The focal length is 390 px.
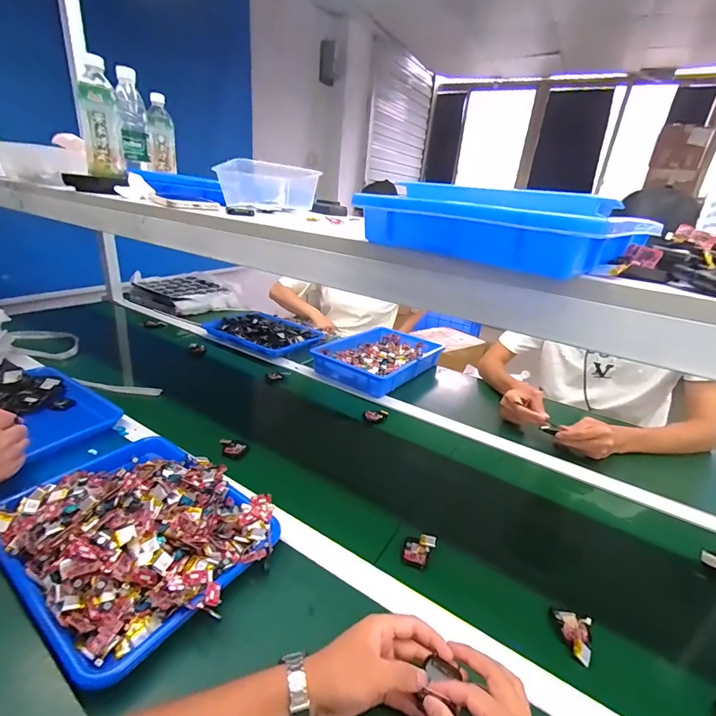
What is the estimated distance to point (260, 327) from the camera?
1.178 metres

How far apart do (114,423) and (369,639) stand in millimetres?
605

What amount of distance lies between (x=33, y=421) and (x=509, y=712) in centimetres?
84.7

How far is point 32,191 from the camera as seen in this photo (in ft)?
2.517

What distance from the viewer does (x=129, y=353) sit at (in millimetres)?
1532

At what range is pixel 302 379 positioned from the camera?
3.358 ft

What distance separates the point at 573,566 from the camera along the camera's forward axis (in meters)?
1.071

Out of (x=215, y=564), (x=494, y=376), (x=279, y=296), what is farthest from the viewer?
(x=279, y=296)

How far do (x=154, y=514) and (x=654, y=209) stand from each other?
99.6 centimetres

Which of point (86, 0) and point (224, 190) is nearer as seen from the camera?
point (224, 190)

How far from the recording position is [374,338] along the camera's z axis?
1.228 m

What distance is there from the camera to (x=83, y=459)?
670 millimetres

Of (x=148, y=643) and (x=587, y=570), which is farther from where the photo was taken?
(x=587, y=570)

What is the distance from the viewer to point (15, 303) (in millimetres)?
1527

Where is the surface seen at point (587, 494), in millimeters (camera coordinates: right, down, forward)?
(641, 381, 1084)

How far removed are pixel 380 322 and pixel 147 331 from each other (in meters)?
0.812

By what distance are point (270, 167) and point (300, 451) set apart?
2.468 ft

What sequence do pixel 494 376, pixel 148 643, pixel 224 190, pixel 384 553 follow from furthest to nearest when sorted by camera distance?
pixel 494 376 > pixel 224 190 > pixel 384 553 > pixel 148 643

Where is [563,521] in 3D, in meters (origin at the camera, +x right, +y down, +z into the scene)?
(0.582, 0.461, 1.093)

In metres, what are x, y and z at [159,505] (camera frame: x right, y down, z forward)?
(-0.253, 0.187, 0.493)

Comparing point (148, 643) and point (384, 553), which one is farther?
point (384, 553)

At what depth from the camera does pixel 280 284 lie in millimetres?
1491

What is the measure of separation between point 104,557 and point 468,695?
0.398 m
